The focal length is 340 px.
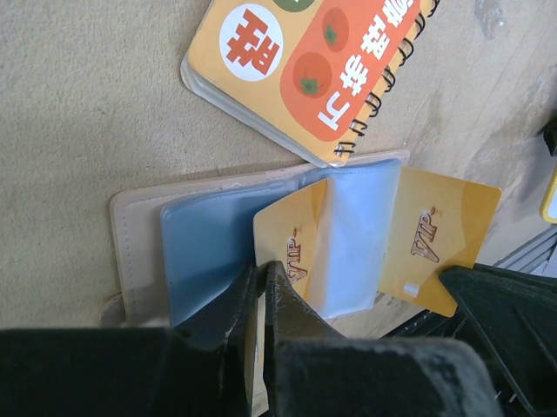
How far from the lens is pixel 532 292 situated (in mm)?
163

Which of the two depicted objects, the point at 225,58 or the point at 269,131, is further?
the point at 269,131

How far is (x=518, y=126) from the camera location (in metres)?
0.276

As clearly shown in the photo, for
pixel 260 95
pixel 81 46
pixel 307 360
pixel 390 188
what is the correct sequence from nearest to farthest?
pixel 307 360 → pixel 81 46 → pixel 260 95 → pixel 390 188

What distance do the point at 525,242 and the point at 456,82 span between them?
0.359 meters

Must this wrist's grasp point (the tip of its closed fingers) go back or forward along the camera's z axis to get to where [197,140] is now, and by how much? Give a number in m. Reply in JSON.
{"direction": "back", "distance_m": 0.029}

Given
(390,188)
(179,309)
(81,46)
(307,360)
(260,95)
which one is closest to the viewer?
(307,360)

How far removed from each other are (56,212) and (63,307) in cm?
3.6

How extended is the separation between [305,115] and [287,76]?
0.017m

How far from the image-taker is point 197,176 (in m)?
0.125

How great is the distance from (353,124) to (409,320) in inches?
9.35

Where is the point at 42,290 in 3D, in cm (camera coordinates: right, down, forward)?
(-7.9, 2.6, 10.9)

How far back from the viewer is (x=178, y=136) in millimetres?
115

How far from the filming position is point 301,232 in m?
0.158

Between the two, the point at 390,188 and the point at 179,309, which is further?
the point at 390,188

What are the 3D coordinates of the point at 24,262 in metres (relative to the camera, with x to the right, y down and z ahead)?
(-0.079, 0.016, 0.103)

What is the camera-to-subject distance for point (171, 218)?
0.120 m

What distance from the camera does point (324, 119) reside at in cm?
13.4

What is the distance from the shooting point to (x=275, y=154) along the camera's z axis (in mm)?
142

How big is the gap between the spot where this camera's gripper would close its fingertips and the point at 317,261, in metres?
0.039

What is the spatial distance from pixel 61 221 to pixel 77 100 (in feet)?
0.124

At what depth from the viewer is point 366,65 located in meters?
0.134

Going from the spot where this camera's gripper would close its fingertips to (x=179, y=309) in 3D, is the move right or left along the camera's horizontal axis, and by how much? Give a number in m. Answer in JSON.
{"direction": "left", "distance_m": 0.034}

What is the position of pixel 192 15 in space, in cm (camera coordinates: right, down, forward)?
(-2.7, -5.9, 10.1)

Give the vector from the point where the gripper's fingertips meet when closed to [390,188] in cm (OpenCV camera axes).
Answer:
(6.7, -3.8, 3.6)

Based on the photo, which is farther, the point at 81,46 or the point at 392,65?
the point at 392,65

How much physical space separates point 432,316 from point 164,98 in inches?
12.97
